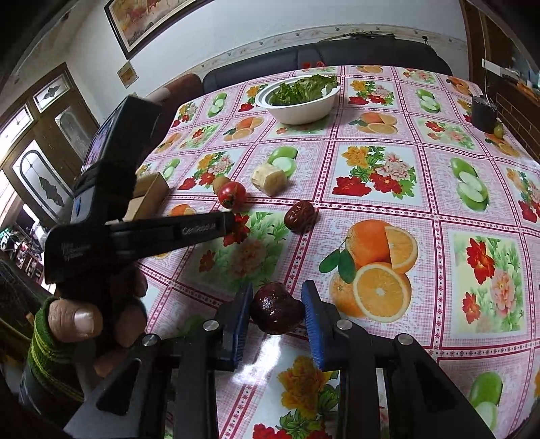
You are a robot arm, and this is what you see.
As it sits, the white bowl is 51 mm tall.
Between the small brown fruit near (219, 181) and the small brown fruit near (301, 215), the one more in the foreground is the small brown fruit near (301, 215).
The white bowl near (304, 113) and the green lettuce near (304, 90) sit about 56 mm from each other.
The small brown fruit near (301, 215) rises 15 mm from the tabletop.
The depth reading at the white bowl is 277 mm.
